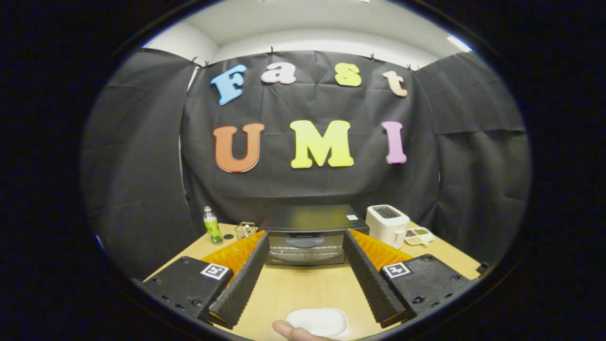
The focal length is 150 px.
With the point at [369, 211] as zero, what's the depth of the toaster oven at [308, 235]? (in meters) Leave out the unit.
-0.210
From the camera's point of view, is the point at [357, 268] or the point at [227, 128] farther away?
point at [227, 128]
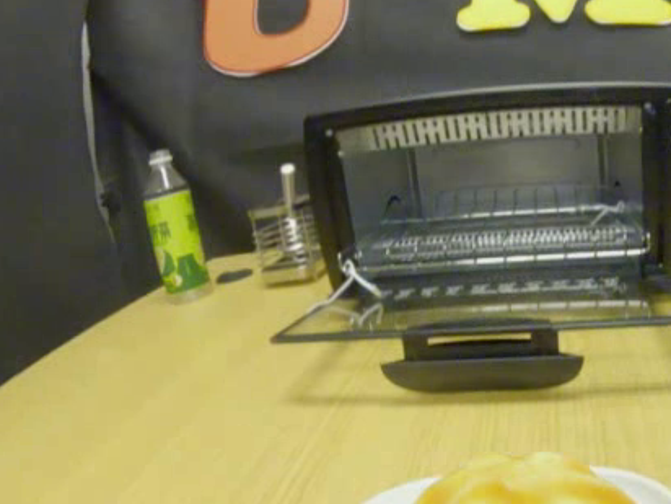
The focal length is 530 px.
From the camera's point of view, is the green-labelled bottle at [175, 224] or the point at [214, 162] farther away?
point at [214, 162]
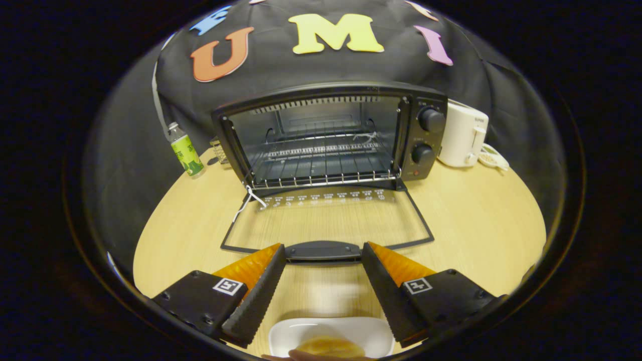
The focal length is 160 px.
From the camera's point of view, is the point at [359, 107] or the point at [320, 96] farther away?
point at [359, 107]
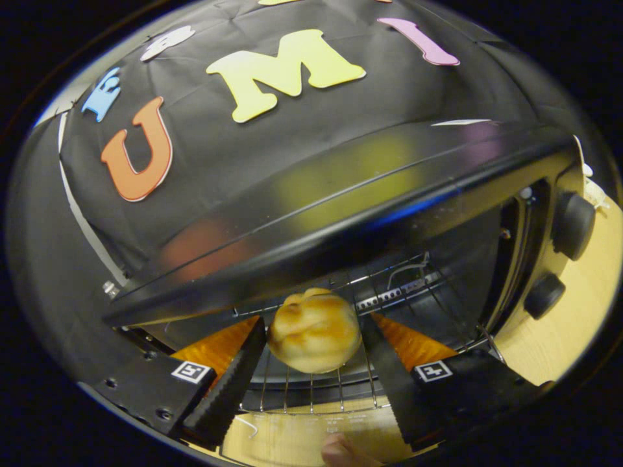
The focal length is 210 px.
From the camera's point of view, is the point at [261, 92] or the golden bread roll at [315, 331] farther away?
point at [261, 92]
